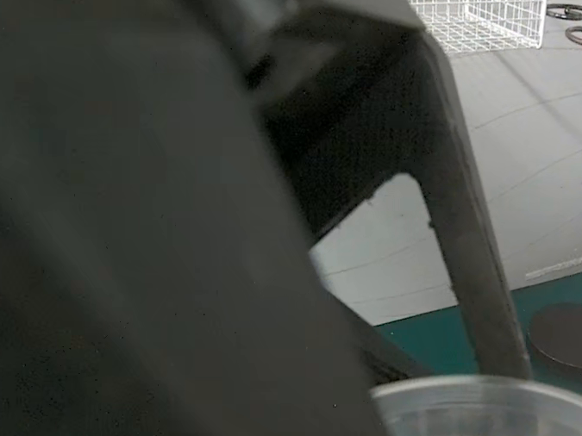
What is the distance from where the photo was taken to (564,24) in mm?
665

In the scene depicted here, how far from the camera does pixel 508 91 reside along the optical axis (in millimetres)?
677

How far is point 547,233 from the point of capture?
2.498 ft

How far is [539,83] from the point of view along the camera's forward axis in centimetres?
68.2

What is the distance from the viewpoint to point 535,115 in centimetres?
69.6
